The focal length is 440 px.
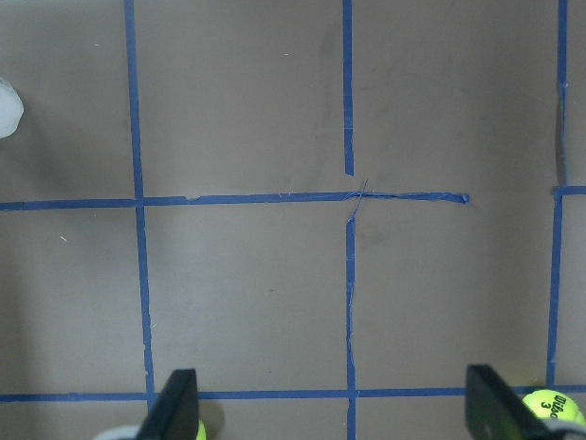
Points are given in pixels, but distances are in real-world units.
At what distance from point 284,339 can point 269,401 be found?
82 millimetres

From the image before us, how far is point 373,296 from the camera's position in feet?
1.703

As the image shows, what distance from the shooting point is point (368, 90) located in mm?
492

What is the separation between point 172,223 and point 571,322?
0.484m

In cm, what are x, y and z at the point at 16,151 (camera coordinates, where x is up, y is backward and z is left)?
(8.0, -51.0, 32.1)

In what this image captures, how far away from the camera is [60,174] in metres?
0.512

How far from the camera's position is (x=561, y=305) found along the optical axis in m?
0.514

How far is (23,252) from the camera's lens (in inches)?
20.62

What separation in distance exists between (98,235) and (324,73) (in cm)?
32.3

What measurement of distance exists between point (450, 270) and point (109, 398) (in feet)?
1.448

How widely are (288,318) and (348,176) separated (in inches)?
7.13

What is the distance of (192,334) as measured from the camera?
53.0 cm

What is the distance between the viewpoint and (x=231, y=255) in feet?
1.699

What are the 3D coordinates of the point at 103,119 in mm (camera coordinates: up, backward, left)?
(116, -504, 216)

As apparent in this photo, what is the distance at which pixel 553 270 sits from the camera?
509 mm

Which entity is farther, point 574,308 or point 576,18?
point 574,308

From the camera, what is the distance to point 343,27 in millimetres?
485

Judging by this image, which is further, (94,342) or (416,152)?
(94,342)

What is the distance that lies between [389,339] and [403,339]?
17 mm

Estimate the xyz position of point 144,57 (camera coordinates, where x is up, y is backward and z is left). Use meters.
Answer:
(0.183, -0.495, 0.167)
